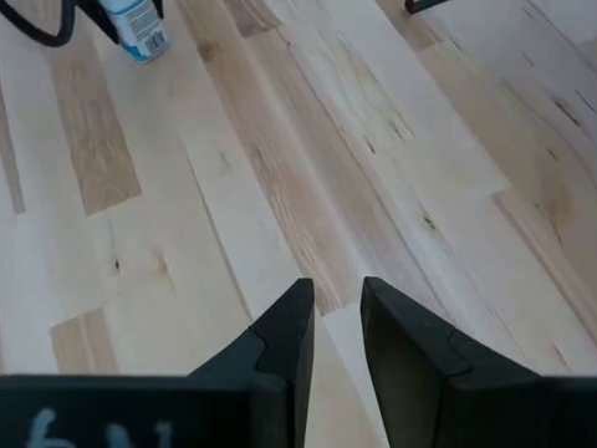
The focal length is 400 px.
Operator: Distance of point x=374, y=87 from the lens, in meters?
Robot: 0.348
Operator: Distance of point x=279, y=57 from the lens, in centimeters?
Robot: 36.8
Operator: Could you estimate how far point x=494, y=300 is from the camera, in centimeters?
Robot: 27.4
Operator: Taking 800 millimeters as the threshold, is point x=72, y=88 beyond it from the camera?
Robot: no
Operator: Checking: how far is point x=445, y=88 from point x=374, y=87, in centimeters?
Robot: 6.0
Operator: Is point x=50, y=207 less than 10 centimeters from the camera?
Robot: no
